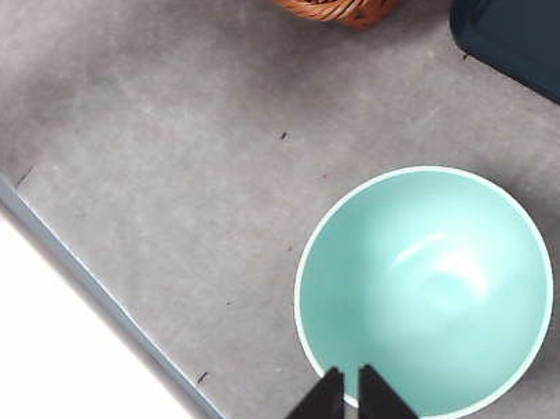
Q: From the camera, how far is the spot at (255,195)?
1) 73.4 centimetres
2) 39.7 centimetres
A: 2
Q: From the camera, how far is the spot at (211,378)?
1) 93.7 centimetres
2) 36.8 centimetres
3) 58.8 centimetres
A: 2
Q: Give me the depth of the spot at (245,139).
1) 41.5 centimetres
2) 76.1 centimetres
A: 1
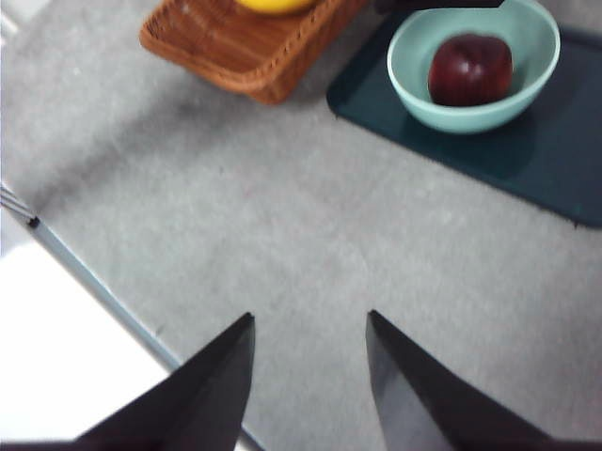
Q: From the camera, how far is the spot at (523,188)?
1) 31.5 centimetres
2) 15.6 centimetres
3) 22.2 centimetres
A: 1
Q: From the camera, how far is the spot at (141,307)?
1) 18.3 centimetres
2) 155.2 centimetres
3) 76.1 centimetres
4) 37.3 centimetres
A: 4
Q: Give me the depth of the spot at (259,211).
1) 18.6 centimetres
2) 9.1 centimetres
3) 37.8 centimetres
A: 3
